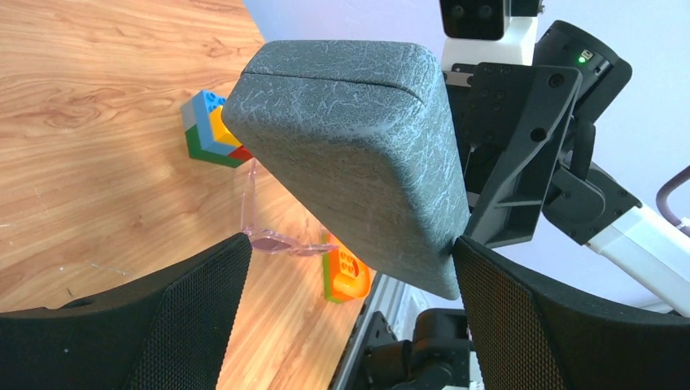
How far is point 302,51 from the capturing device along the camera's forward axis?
0.337ft

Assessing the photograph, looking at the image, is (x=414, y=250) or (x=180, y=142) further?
(x=180, y=142)

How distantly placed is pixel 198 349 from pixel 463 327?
38.8 cm

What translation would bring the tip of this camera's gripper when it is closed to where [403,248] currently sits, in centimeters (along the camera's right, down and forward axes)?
(2.3, 0.3, 0.2)

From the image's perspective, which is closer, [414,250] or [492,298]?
[492,298]

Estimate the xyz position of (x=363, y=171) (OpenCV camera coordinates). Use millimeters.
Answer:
(3, -8, 100)

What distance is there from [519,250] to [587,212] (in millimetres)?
423

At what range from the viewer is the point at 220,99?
379 millimetres

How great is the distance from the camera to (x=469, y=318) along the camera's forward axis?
5.05 inches

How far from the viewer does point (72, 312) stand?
63 mm

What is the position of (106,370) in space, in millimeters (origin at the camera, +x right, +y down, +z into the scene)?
(-45, 32, 64)

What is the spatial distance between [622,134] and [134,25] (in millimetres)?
699

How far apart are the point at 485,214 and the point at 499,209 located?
0.022 m

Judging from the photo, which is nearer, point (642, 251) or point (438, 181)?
point (438, 181)

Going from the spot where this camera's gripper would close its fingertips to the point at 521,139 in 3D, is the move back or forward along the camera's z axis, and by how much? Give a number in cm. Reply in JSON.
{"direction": "forward", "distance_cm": 3.9}

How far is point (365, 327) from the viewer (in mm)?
520

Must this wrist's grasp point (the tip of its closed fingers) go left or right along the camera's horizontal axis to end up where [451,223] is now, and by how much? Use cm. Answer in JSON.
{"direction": "right", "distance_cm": 4.0}

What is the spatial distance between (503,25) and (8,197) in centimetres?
33.4

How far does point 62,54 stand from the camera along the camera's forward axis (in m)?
0.293

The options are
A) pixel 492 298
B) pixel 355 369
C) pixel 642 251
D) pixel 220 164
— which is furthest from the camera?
pixel 355 369

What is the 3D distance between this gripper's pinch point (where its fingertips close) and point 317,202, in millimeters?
21

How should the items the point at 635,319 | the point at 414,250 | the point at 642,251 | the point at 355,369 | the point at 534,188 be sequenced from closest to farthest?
the point at 635,319, the point at 414,250, the point at 534,188, the point at 642,251, the point at 355,369

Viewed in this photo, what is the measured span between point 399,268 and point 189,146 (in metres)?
0.283

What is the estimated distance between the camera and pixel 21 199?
22.9 cm

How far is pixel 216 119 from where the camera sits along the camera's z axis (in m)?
0.355

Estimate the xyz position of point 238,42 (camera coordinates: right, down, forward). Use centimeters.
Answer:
(-17.6, -24.3, 54.3)

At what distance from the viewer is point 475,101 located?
0.225m
